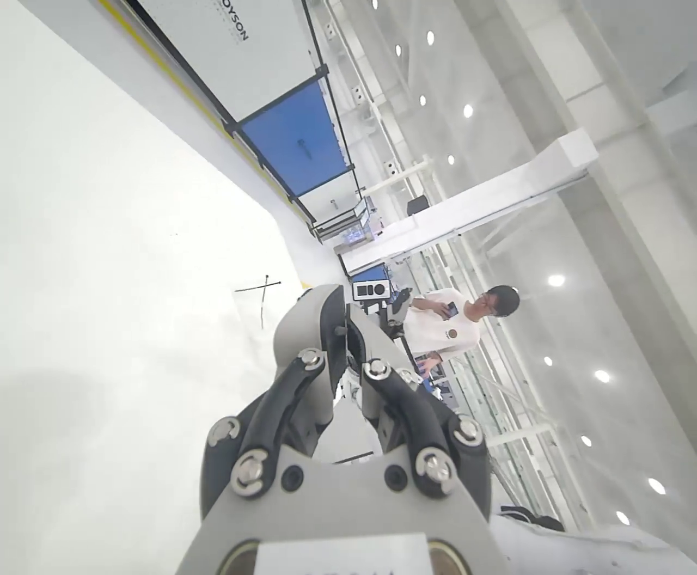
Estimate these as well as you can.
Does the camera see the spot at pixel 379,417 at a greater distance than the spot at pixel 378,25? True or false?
False

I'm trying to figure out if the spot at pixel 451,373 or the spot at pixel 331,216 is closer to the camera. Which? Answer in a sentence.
The spot at pixel 331,216 is the nearer one.

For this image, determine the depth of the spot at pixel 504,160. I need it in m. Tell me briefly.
About 3.42 metres from the camera.

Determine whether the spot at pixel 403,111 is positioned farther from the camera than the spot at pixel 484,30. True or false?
True

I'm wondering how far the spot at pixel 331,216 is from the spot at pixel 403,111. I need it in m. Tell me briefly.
3.27 metres

